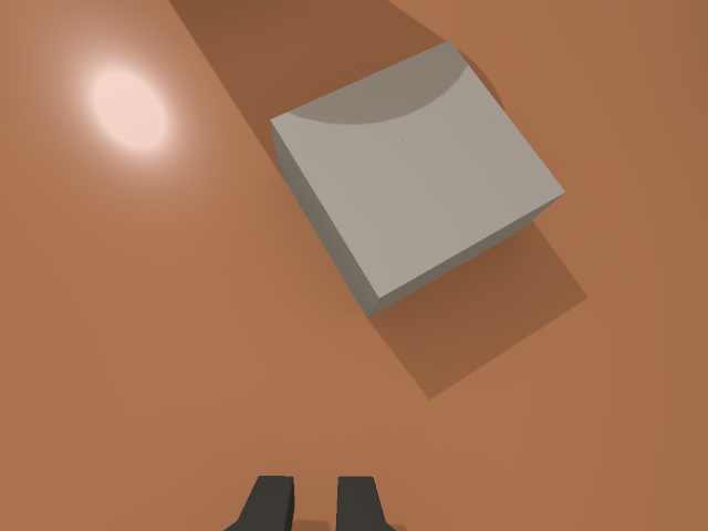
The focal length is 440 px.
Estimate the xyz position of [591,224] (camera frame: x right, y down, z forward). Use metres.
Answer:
(0.075, -0.013, 0.140)

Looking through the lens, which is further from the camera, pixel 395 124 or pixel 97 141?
pixel 97 141

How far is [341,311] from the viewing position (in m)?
0.13

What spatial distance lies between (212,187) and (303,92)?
0.146ft

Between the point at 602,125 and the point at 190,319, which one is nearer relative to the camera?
the point at 190,319

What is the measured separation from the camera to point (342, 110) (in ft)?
0.37

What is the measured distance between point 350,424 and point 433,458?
0.02 meters

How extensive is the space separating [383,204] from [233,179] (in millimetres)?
54

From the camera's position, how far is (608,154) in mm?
148

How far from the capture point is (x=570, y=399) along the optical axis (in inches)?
4.86

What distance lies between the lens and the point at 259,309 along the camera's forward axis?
12.4 centimetres

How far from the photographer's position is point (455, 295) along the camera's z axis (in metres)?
0.13

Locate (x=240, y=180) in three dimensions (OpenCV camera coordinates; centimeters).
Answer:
(-3.5, -2.6, 13.5)

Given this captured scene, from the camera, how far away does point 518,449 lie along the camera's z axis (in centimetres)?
11.8

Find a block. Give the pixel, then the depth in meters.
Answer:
[409,174], 0.110 meters

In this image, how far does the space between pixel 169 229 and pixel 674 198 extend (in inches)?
6.32

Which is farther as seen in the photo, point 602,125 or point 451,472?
point 602,125

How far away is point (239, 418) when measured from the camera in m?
0.12
